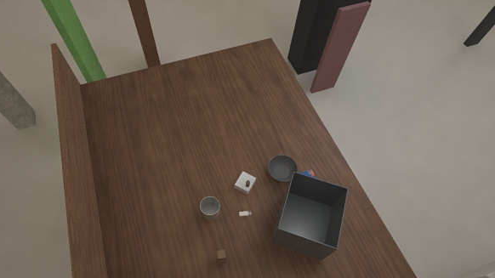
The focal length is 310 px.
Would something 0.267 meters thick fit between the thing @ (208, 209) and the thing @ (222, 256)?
nope
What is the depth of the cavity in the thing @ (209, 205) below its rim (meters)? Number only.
0.069
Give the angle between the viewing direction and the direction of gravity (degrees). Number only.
32
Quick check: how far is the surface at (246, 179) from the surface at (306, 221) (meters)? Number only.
0.265
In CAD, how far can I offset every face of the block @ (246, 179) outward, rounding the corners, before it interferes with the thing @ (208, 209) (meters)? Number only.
0.100
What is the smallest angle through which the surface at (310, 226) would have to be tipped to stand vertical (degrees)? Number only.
90
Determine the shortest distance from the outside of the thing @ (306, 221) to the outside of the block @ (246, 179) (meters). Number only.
0.119
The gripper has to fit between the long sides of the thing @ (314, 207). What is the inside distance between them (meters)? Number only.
0.176
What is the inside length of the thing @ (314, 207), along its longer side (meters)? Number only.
0.200
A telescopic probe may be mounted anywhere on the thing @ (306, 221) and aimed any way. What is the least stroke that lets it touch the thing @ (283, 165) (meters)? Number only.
0.024
